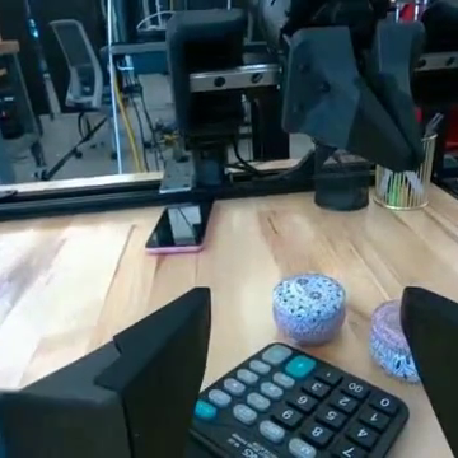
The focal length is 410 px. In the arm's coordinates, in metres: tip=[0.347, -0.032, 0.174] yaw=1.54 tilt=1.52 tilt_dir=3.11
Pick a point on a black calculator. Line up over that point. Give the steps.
Black calculator: at (299, 406)
Spot straight below the gripper: below the image
Error right in the image ≈ 0.003 m
Error up in the image ≈ 0.110 m
Image right, in the arm's axes = (cos(yaw), sin(yaw)) = (cos(1.54), sin(1.54)) = (0.031, 1.000)
Image up, in the arm's axes = (-sin(yaw), cos(yaw)) = (-1.000, 0.031)
Move = error right * image right + error up * image up = 0.003 * (0.031, 1.000) + 0.110 * (-1.000, 0.031) = (-0.110, 0.006) m
Goal = tip + move = (0.347, -0.032) + (-0.110, 0.006) = (0.237, -0.026) m
Distance to move = sqrt((-0.110)^2 + 0.006^2) = 0.110 m
Lined up already (within 0.02 m)? 0.110 >= 0.02, so no
